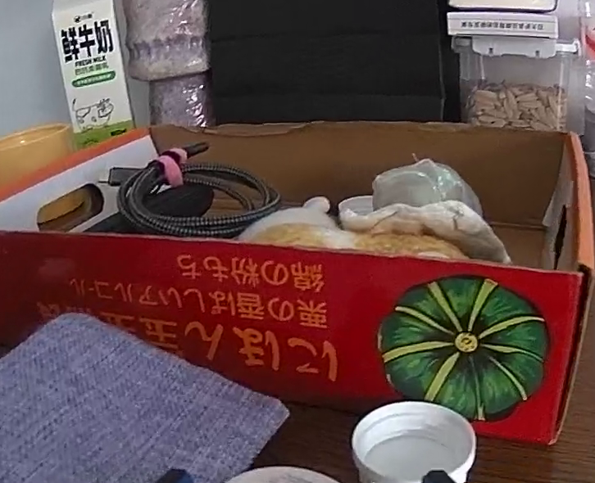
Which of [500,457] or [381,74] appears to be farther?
[381,74]

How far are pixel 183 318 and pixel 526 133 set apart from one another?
10.12 inches

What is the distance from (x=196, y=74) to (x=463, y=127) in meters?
0.394

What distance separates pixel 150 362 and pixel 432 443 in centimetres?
10.6

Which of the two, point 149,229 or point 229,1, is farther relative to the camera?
point 229,1

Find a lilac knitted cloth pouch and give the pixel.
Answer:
[70,429]

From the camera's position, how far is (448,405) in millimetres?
211

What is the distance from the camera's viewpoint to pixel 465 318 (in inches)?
7.66

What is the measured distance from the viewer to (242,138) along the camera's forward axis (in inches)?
18.18

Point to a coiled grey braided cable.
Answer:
(197,200)

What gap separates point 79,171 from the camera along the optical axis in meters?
0.416

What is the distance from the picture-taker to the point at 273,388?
241mm

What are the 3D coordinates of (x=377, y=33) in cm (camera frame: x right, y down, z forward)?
(7.7, -20.9, 57.9)

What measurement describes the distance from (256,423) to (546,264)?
0.672 ft

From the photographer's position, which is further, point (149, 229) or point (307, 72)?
point (307, 72)

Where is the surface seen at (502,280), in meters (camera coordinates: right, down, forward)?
(0.064, 0.011, 0.184)

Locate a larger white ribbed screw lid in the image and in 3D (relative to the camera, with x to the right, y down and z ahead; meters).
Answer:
[414, 453], at (0.039, 0.070, 0.191)

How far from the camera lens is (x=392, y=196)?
1.081 ft

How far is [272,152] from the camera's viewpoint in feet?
1.496

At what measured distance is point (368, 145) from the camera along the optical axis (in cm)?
42.4
